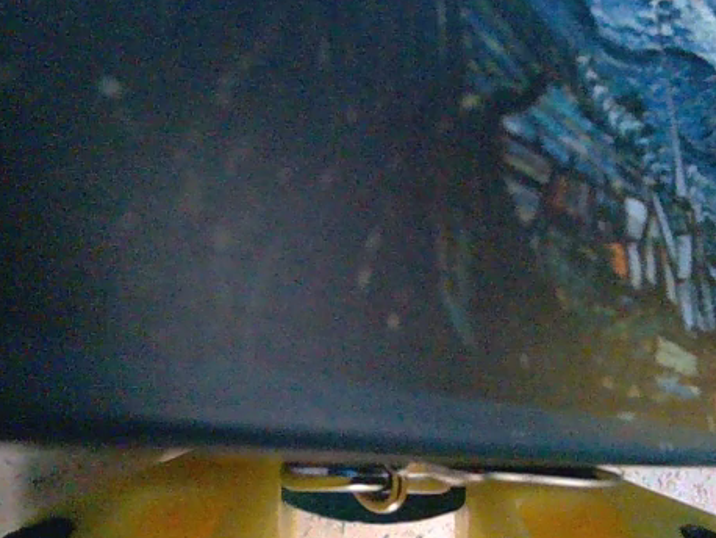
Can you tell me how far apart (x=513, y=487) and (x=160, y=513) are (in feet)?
0.134

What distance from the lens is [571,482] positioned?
7.2cm

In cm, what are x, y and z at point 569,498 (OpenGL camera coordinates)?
(2.5, -2.6, -7.1)

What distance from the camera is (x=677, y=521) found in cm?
6.4

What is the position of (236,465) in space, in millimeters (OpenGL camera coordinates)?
(-15, -25, -78)

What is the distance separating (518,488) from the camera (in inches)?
2.81

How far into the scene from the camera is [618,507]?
2.71 inches

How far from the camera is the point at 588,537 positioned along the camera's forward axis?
0.071 meters

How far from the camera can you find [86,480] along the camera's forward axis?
0.287ft

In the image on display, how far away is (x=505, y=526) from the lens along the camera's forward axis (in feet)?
0.209

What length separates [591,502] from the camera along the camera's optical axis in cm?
7.1

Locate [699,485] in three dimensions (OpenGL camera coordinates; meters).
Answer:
(0.126, -0.080, -0.225)

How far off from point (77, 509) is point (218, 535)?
0.055 feet

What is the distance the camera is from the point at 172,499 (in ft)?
0.236
